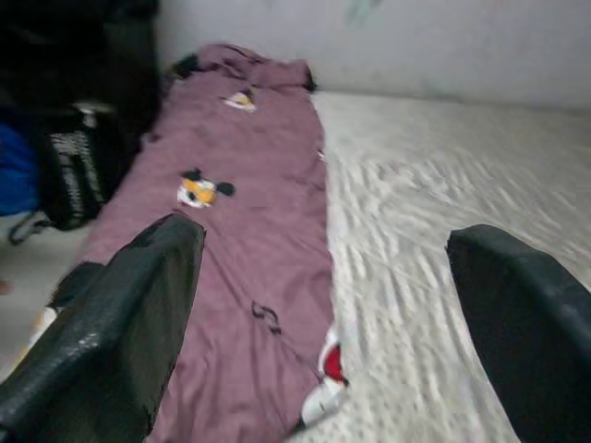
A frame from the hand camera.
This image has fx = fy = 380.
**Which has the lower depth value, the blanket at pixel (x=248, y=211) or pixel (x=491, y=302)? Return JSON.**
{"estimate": "pixel (x=491, y=302)"}

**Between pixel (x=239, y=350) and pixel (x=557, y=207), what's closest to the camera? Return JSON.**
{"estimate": "pixel (x=239, y=350)"}

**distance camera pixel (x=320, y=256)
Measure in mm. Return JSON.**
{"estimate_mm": 607}

